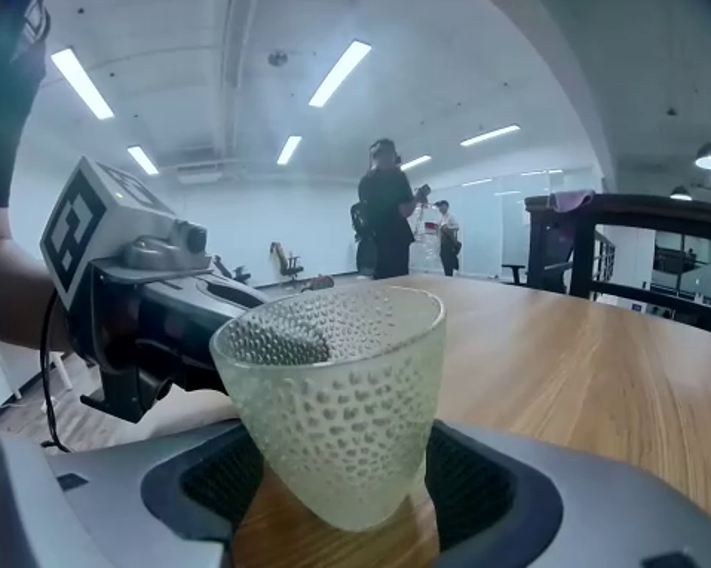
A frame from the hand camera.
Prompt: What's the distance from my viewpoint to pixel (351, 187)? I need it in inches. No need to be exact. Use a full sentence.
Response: From the viewpoint of this photo, pixel (351, 187) is 239 in away.

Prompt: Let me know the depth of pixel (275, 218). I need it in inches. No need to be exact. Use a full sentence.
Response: The distance from the camera to pixel (275, 218) is 218 in.

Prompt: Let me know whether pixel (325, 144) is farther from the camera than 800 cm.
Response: No.

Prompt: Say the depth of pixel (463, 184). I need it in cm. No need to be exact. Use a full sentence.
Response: The z-distance from the camera to pixel (463, 184) is 498 cm.

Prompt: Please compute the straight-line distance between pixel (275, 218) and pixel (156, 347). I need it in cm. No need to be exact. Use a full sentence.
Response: Measured point to point, pixel (275, 218) and pixel (156, 347) are 606 cm apart.

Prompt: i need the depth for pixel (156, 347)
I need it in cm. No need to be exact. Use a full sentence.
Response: Pixel (156, 347) lies at roughly 8 cm from the camera.

